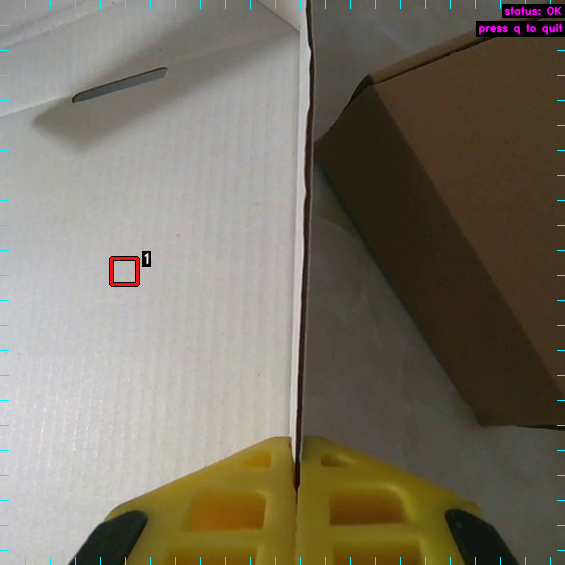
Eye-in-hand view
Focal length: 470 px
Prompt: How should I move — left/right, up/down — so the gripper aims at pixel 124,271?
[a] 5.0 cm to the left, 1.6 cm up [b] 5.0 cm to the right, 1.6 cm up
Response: [a] 5.0 cm to the left, 1.6 cm up

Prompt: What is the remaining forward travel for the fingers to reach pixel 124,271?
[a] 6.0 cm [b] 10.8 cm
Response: [a] 6.0 cm

